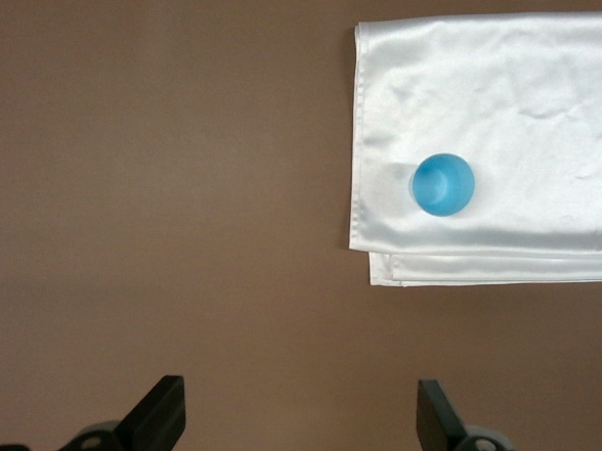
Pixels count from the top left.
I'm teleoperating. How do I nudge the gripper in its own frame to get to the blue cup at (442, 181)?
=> Right 145 millimetres, up 113 millimetres, forward 310 millimetres
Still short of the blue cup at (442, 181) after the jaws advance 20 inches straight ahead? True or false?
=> False
